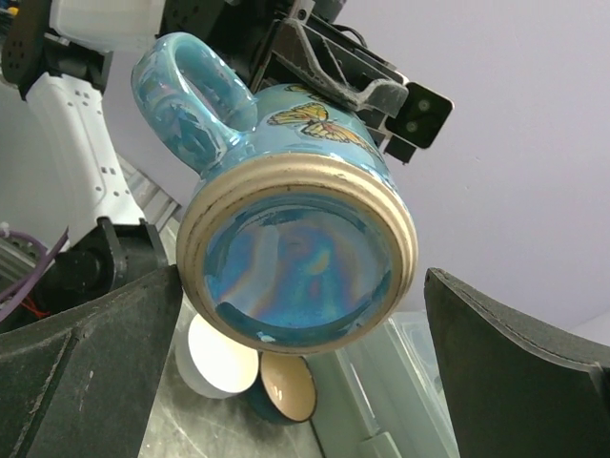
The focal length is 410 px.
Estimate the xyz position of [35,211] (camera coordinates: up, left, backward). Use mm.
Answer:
(22, 335, -522)

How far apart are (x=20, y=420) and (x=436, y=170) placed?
67.2cm

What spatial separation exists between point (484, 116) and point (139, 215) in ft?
1.689

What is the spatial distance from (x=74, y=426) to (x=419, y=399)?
595 millimetres

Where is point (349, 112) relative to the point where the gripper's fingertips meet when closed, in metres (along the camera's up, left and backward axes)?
(0.073, -0.022, -0.044)

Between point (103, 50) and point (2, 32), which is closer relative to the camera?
point (103, 50)

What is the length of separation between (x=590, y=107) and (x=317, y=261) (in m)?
0.669

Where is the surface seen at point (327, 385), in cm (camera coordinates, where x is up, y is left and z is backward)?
(-25.5, -3.7, -67.5)

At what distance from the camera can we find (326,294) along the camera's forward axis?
15.1 centimetres

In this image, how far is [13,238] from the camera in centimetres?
47.8

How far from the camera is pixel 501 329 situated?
89 mm

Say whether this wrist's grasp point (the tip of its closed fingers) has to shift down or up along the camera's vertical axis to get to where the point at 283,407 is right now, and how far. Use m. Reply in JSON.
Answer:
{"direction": "down", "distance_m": 0.250}

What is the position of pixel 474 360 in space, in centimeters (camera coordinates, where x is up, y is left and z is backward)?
(-3.3, -4.2, -10.1)

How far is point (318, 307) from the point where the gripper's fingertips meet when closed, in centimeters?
1.3

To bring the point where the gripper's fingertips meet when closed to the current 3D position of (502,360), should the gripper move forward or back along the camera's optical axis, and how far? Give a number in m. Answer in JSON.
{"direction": "back", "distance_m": 0.063}

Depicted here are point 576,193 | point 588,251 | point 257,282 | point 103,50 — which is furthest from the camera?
point 588,251

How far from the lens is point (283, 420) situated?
570 millimetres

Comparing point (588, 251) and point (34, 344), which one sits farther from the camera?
point (588, 251)

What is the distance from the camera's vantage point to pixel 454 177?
26.78 inches

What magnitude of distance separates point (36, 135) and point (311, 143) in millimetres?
604

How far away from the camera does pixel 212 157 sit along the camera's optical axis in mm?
139

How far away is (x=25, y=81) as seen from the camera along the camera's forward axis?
454mm

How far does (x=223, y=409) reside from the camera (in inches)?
22.63

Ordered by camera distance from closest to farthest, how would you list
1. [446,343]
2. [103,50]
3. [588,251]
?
[446,343] → [103,50] → [588,251]

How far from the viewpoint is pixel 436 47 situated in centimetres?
58.3

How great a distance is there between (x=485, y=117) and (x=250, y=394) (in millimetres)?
542

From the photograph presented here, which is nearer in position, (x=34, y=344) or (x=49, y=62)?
(x=34, y=344)
